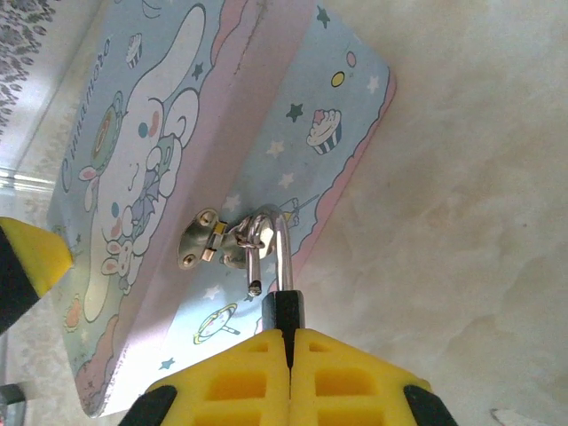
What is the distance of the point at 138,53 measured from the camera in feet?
0.455

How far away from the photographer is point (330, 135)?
0.132m

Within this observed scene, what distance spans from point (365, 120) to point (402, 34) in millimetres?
42

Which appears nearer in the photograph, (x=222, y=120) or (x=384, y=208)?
(x=222, y=120)

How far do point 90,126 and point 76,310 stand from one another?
0.288ft

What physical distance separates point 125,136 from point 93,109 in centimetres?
4.6

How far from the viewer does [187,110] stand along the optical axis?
11.0cm

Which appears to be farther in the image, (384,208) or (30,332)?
(30,332)

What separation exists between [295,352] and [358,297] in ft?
0.241

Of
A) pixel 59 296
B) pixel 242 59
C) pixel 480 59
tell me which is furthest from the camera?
pixel 59 296

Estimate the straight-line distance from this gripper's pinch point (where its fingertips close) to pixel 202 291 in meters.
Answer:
0.047

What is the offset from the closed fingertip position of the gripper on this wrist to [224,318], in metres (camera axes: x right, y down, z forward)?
(-0.025, 0.007, 0.051)

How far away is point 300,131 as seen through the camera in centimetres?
12.1

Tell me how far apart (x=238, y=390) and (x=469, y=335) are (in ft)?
0.273

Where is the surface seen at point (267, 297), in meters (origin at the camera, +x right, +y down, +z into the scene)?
(-0.005, 0.023, 0.099)

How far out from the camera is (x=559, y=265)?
0.102 meters

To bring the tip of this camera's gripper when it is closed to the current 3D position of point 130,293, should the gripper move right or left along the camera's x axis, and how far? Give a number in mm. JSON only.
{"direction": "left", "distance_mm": 55}

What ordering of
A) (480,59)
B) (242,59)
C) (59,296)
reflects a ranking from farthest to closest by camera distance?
(59,296), (480,59), (242,59)

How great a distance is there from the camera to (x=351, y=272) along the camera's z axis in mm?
148

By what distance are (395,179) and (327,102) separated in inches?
1.66

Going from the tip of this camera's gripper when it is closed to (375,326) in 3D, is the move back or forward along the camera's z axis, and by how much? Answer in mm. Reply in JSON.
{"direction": "forward", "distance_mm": 45}

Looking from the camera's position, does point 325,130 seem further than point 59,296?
No

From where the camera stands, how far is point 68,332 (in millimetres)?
158

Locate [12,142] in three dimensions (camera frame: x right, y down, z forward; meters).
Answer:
(-0.485, -0.133, 0.617)

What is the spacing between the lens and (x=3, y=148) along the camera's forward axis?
0.625 metres

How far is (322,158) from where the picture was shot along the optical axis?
0.135 m

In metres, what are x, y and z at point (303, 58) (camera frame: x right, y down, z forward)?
(0.006, -0.049, 0.108)
